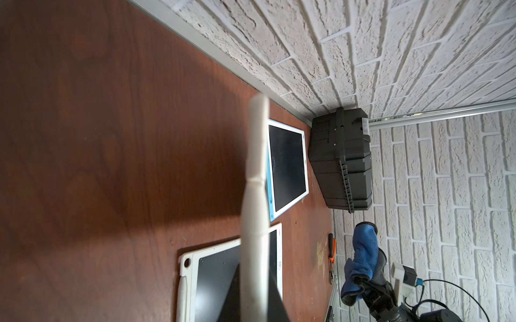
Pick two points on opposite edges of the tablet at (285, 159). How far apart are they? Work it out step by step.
True size ≈ 18.3 cm
Endpoints: (283, 124), (288, 208)
Apparent size = √((288 - 283)² + (208 - 124)²) = 84 px
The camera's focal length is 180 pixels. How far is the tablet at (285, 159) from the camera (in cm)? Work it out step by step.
Depth = focal length · true size / apparent size = 180 · 18.3 / 84 = 39.2 cm
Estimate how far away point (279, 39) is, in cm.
27.4
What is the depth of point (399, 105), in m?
0.648
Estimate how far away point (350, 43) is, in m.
0.298
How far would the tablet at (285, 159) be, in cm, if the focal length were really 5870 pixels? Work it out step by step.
Depth = focal length · true size / apparent size = 5870 · 18.3 / 84 = 1278.8 cm
